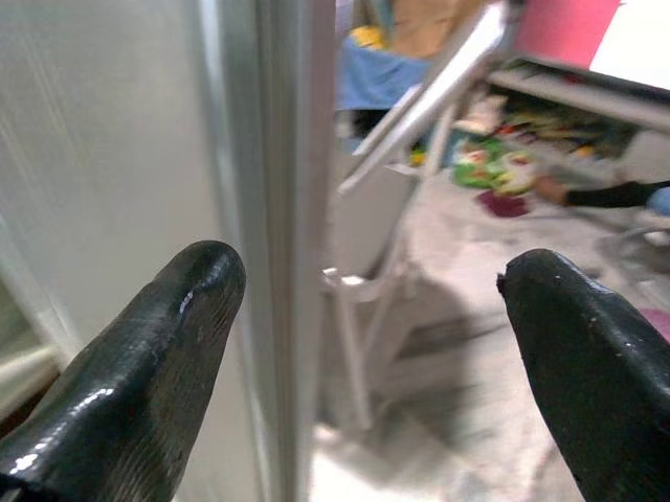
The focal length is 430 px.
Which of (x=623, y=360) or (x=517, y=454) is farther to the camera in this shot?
(x=517, y=454)

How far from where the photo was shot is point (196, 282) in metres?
0.075

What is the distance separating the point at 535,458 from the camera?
819 millimetres

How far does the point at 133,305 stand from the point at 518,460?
936 millimetres

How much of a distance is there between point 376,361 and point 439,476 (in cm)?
25.4

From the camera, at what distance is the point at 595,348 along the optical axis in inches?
2.67

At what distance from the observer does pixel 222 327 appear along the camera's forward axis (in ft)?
0.287

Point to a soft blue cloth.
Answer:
(372, 85)

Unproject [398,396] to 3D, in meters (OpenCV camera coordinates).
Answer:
(0.134, 0.320, 0.887)

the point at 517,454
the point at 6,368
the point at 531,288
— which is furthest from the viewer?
the point at 517,454

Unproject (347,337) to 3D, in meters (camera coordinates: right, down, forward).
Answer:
(0.019, 0.149, 0.683)

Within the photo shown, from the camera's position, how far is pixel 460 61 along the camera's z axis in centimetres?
41.2

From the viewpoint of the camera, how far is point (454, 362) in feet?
3.113

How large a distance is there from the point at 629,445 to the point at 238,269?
0.077m

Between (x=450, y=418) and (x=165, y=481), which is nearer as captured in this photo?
(x=165, y=481)

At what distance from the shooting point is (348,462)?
2.617 ft

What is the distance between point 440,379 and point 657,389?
0.922 metres

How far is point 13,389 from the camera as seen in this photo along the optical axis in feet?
1.733
